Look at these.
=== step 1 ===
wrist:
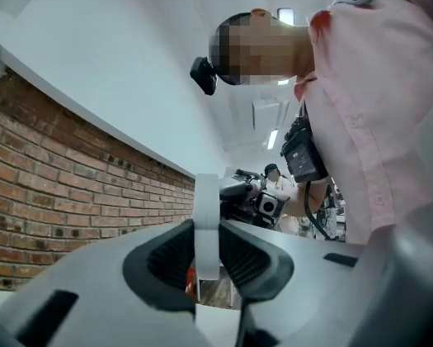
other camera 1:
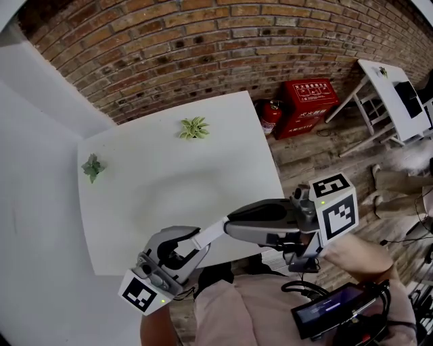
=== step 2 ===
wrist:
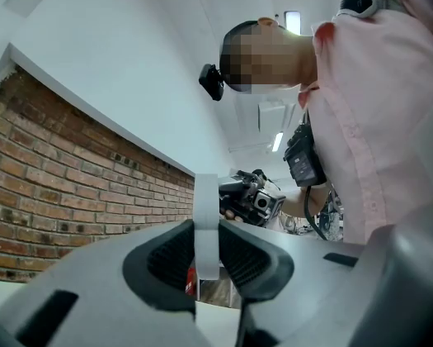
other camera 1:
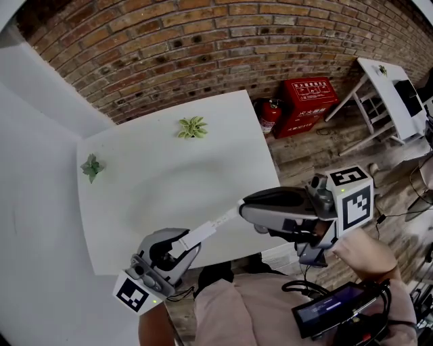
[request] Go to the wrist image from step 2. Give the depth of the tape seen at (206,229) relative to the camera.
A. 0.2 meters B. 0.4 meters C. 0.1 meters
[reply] C. 0.1 meters
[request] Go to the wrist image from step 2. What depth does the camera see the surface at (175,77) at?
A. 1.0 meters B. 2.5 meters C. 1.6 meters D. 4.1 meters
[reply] A. 1.0 meters
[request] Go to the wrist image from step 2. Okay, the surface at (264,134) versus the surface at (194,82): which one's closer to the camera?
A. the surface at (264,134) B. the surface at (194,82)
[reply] B. the surface at (194,82)
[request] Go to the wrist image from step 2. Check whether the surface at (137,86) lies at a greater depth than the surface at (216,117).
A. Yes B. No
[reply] B. No
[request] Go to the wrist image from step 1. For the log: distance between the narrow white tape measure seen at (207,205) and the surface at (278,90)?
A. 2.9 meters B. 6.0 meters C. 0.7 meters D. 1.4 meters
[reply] A. 2.9 meters
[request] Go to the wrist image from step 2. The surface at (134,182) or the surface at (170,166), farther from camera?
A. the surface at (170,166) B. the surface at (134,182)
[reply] A. the surface at (170,166)
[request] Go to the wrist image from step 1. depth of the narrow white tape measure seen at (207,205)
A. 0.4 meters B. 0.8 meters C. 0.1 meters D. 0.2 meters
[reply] C. 0.1 meters
